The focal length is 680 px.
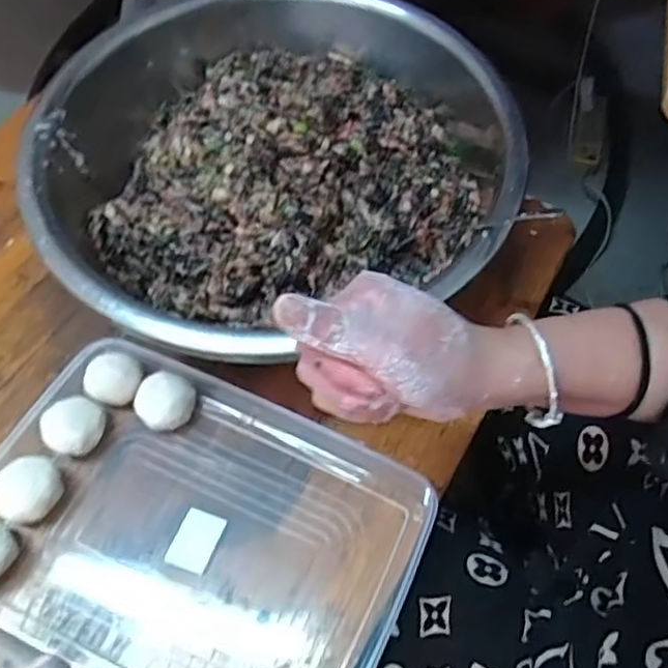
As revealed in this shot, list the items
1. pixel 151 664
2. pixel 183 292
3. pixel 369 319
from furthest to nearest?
pixel 183 292 > pixel 151 664 > pixel 369 319

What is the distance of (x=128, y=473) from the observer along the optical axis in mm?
551

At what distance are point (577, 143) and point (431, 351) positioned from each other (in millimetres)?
1109

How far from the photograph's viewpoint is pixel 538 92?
56.51 inches

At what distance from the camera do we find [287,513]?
1.720ft

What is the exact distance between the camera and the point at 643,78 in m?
1.288

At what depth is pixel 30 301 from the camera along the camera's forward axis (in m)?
0.635

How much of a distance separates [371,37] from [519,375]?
0.452m

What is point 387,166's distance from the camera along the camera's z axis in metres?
0.555

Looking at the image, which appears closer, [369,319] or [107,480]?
[369,319]

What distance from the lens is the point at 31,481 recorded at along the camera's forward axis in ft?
1.721

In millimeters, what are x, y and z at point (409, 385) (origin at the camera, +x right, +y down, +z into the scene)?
(37, 24, 320)

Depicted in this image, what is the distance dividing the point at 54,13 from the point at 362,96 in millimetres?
1078

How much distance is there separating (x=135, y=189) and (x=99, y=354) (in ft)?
0.477

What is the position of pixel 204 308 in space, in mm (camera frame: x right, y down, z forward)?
(-97, -21, 541)

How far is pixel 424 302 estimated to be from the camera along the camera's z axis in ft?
1.085

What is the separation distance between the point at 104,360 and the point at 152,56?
1.050 ft

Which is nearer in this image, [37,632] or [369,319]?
[369,319]

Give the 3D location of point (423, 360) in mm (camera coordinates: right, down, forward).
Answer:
(43, 13, 317)

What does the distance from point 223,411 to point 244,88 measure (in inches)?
10.50

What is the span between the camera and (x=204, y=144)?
0.568 meters

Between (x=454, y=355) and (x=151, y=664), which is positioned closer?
(x=454, y=355)

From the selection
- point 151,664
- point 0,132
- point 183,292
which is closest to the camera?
point 151,664
